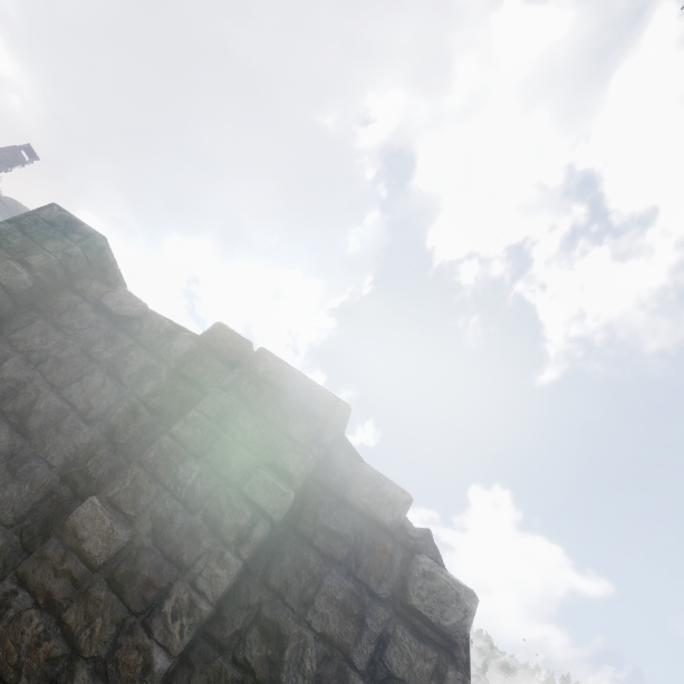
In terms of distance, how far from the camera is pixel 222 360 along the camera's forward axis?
4402 mm

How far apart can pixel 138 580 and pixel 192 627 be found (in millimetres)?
519

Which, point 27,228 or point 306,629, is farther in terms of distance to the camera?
point 27,228

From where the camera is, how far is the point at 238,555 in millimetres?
2825

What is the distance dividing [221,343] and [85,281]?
2272mm

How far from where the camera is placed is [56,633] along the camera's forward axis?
2411 mm

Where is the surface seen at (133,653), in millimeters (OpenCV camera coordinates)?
(-1390, 2073, 2397)

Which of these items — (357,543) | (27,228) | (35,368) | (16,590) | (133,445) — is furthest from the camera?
(27,228)

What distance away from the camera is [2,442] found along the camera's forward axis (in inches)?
138

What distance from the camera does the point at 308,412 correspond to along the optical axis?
12.1ft

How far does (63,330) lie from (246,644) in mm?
4017

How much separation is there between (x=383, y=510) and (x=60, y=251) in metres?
5.18

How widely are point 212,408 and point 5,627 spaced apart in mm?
1947

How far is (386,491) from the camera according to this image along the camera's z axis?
3.64 metres

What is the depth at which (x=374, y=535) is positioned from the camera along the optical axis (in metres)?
3.41

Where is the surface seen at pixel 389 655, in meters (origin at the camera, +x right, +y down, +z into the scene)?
(0.38, 2.51, 2.87)

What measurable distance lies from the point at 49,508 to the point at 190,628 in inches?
69.5

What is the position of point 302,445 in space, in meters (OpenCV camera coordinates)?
(-0.38, 1.01, 3.46)

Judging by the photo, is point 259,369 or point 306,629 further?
point 259,369

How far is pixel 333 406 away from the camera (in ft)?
12.4

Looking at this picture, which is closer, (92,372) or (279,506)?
(279,506)

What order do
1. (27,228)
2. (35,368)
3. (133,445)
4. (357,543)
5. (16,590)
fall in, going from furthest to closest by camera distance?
1. (27,228)
2. (35,368)
3. (133,445)
4. (357,543)
5. (16,590)

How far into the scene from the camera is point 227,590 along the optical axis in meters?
2.89
